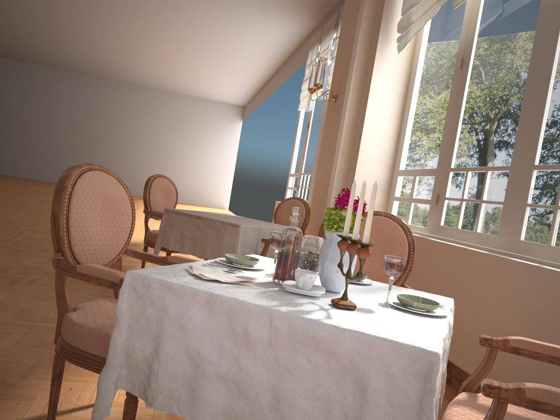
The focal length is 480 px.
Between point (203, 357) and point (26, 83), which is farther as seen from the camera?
point (26, 83)

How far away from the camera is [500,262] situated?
100 inches

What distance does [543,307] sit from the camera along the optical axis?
221 cm

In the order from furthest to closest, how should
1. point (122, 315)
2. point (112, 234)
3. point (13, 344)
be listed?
1. point (13, 344)
2. point (112, 234)
3. point (122, 315)

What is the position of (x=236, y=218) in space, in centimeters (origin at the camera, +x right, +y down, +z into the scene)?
(-36, 2, 397)

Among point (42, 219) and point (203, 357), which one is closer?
point (203, 357)

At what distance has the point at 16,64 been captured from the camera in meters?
16.9

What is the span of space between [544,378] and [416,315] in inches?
50.2

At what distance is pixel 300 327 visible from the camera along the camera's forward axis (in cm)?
105

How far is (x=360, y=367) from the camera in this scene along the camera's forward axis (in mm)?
1001

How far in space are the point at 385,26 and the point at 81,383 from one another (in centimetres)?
369

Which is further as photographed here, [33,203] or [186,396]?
[33,203]

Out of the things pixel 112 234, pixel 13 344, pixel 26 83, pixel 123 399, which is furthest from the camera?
pixel 26 83

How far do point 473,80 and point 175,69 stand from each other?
39.4 feet

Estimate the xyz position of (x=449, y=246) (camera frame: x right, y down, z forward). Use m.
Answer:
(1.06, 0.19, 3.04)

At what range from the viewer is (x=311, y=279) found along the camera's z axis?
129 cm

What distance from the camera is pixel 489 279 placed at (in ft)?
8.57

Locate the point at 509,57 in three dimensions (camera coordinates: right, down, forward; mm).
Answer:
(1417, -980, 2995)

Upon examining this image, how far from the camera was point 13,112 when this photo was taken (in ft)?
55.6

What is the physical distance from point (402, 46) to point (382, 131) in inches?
28.5

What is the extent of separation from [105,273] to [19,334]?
54.9 inches

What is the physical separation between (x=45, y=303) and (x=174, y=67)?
39.0ft

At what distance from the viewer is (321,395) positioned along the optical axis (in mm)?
1039
